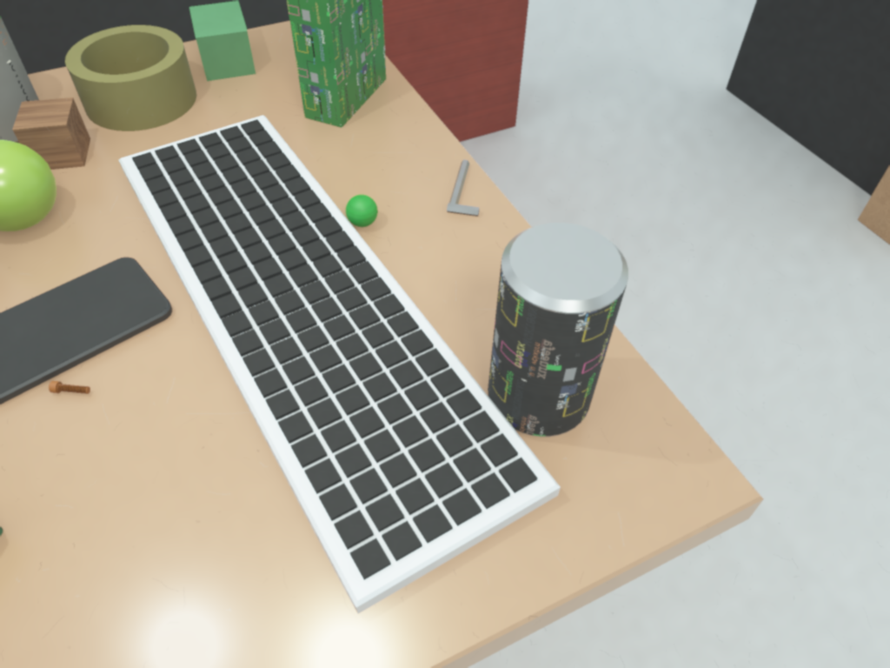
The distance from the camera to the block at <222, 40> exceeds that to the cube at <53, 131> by 0.095m.
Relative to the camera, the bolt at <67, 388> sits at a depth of 0.452m.
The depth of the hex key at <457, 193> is 0.583m.
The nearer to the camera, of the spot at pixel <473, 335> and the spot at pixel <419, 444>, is the spot at pixel <419, 444>.
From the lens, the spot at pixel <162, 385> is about 0.461m away.
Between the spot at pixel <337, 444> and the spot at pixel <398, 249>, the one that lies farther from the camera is the spot at pixel <398, 249>.
